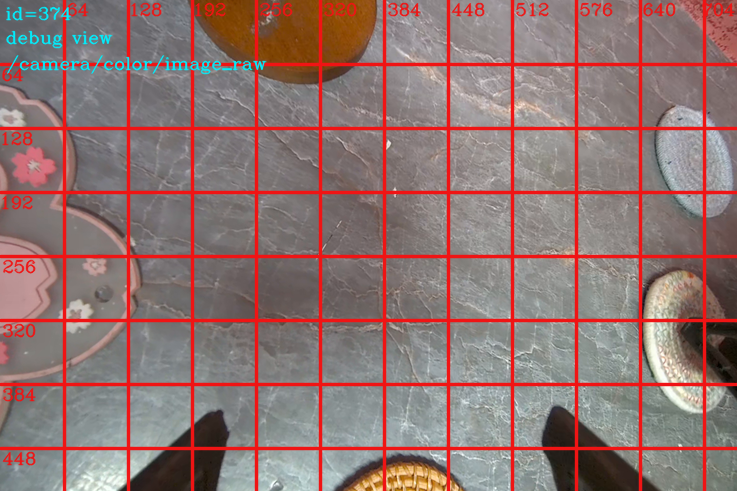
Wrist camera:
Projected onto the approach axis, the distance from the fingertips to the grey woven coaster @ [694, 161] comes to 244 millimetres.
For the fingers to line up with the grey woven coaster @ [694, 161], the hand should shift 299 millimetres right.
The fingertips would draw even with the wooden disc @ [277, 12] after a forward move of 158 millimetres.
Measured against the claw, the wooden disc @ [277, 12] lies left.
